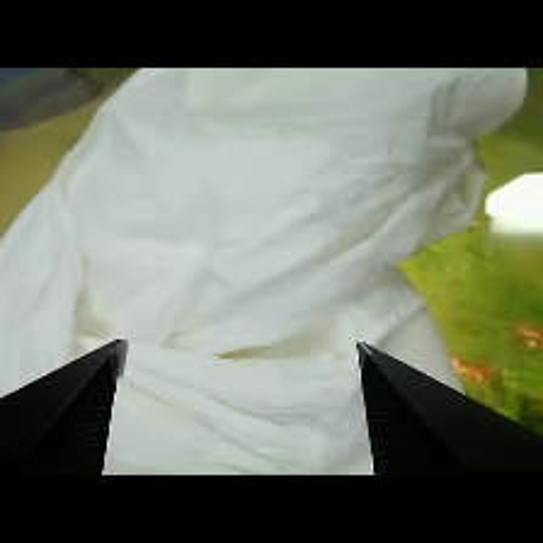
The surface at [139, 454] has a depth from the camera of 467 mm.
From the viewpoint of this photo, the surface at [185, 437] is 450 mm away.
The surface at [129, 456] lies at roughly 472 mm from the camera.
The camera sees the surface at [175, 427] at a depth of 456 mm.
